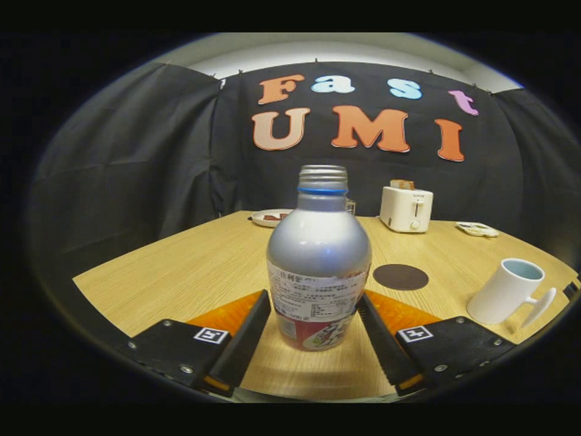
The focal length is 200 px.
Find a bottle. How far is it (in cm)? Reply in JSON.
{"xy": [319, 260], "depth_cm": 10.9}
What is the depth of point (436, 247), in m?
0.426
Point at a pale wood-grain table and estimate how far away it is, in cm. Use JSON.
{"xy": [187, 272], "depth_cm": 30.0}
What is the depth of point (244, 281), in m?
0.293
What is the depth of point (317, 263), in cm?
10.9
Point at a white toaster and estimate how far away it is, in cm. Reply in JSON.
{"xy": [406, 209], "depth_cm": 52.6}
